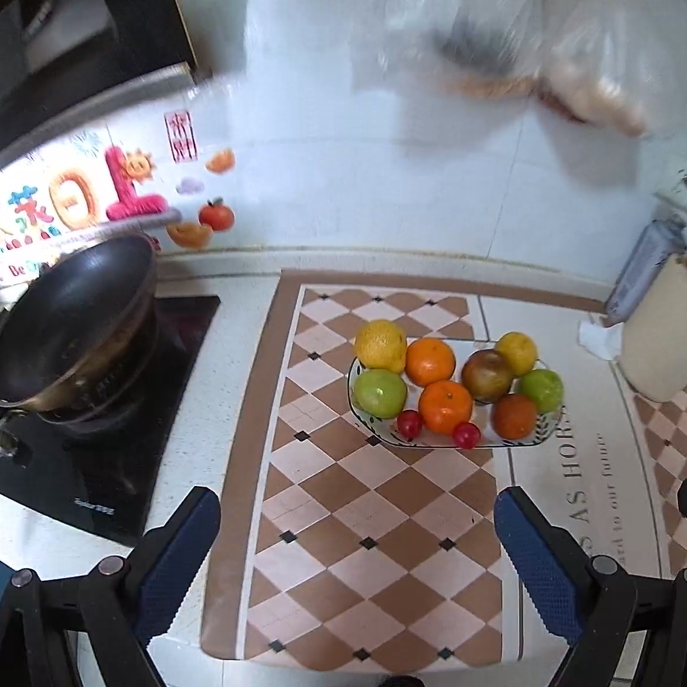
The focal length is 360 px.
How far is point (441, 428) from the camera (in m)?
0.384
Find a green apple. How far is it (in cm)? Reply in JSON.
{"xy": [380, 392], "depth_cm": 39.2}
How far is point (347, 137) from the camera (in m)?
0.399
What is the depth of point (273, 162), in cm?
43.2
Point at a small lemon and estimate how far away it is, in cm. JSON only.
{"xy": [380, 344], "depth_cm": 40.5}
